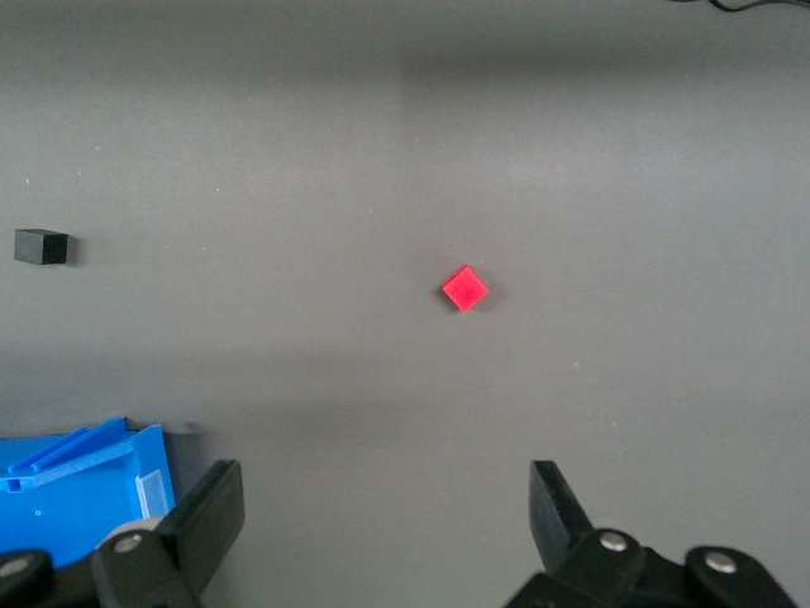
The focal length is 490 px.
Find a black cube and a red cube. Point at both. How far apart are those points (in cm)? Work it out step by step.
Black cube: pixel (41, 247), depth ≈ 55.2 cm
Red cube: pixel (465, 289), depth ≈ 53.0 cm
Gap across the image ≈ 48.2 cm
Depth gap = 55.2 − 53.0 = 2.2 cm
Total distance = √(gap across the image² + depth gap²) = √(48.2² + 2.2²) = 48.3 cm
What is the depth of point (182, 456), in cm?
61.6
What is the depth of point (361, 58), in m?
0.529
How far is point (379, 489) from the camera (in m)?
0.605
